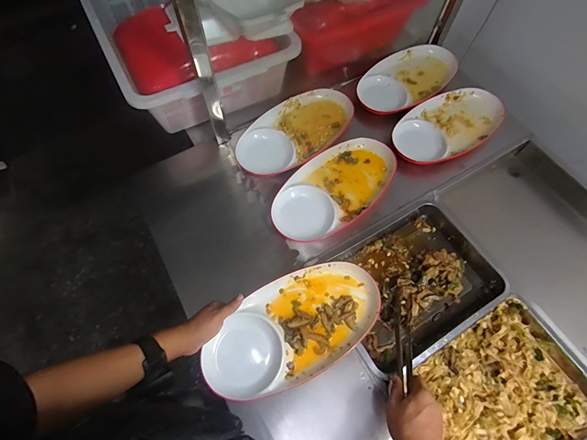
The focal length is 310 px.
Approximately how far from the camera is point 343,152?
2.617 feet

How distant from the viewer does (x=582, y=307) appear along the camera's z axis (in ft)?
2.426

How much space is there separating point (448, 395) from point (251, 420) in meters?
0.349

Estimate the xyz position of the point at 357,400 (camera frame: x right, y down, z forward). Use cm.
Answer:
(11.6, 32.7, 57.1)

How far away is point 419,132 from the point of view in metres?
0.814

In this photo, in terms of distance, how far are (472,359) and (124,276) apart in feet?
4.444

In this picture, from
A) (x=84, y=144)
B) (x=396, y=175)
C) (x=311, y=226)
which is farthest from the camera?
(x=84, y=144)

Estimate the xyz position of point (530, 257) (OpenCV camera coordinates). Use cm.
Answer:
(62.0, 9.8, 82.3)

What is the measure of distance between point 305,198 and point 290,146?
160 millimetres

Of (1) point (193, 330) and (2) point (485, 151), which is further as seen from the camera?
(2) point (485, 151)

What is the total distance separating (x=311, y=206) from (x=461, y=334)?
15.87 inches

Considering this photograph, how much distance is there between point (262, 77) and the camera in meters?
0.787

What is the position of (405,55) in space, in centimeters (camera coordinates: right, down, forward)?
(34.2, -50.5, 96.3)

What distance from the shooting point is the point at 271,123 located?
2.705 feet

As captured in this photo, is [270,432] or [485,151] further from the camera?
[485,151]

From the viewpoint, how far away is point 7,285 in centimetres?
132.9

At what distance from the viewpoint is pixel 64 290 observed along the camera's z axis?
4.380ft

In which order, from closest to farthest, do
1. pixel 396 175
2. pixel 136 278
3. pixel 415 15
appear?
pixel 396 175 → pixel 415 15 → pixel 136 278

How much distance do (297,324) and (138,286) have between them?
1068mm

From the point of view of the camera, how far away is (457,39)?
1.377 meters

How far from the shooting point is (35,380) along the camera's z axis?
0.357m

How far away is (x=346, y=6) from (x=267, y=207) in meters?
0.559

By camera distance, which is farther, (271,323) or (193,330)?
(271,323)
